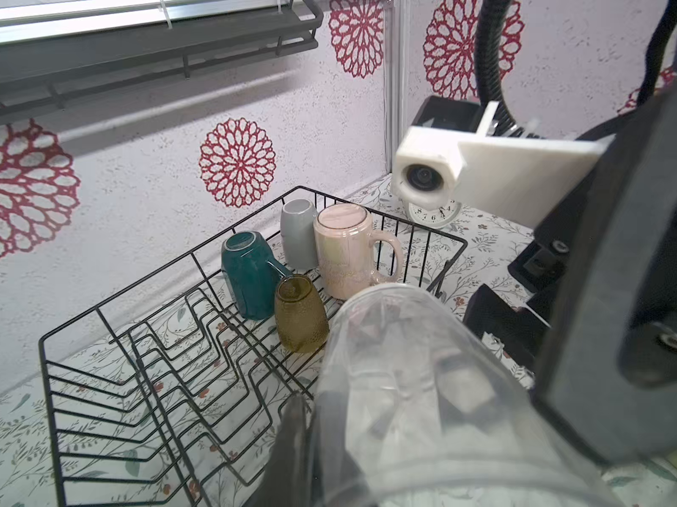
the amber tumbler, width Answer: approx. 64 millimetres
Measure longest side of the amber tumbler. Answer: approx. 100 millimetres
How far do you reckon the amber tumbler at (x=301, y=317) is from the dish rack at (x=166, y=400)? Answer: approx. 216 millimetres
